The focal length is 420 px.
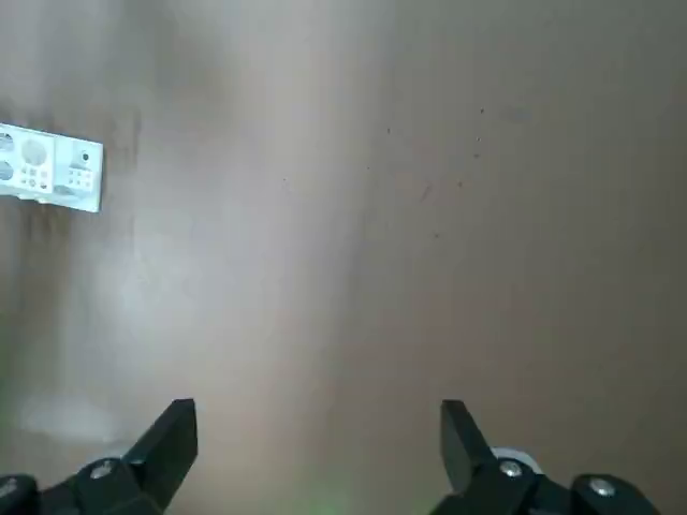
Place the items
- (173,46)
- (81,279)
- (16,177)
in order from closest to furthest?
(16,177) < (173,46) < (81,279)

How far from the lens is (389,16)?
1.739 ft

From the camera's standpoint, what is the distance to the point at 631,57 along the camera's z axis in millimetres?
515

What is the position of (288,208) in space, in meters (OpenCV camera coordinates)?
(-0.080, -0.071, 0.586)

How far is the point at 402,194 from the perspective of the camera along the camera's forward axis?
569 mm

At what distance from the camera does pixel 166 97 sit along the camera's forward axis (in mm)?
570

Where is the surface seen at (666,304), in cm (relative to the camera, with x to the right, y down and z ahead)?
(44.1, 6.2, 56.7)

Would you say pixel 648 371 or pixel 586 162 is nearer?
pixel 586 162

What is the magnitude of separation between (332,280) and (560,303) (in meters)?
0.322

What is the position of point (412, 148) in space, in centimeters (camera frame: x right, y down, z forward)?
(9.1, -14.9, 55.7)

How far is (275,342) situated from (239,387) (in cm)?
9.6

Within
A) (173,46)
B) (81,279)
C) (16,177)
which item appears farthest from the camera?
(81,279)

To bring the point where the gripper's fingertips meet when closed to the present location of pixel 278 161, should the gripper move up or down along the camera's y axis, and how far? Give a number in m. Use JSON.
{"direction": "up", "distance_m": 0.190}

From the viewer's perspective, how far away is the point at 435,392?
2.025 feet

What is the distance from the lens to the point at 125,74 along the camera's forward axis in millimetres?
569

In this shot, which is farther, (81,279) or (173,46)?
(81,279)

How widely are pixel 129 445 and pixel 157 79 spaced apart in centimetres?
57.2

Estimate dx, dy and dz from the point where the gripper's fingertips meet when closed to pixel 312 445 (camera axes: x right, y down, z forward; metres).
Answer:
(-0.042, 0.239, 0.495)

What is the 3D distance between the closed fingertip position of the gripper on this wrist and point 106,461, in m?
0.076

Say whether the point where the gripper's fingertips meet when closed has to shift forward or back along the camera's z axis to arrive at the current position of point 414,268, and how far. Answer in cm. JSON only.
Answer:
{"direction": "forward", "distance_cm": 43.1}

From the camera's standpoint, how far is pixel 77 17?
0.560m

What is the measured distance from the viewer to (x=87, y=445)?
2.244 feet

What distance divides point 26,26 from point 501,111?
0.654 metres

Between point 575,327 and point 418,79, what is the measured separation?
40.6cm

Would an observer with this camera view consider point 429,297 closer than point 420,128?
No

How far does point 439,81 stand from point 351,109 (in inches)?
4.73

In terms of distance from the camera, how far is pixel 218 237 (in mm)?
601
